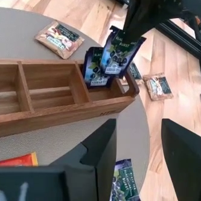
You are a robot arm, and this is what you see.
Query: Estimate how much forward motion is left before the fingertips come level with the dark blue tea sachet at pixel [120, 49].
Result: Roughly 18.0 centimetres ahead of the tips.
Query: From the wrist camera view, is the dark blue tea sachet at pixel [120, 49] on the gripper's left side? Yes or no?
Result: Yes.
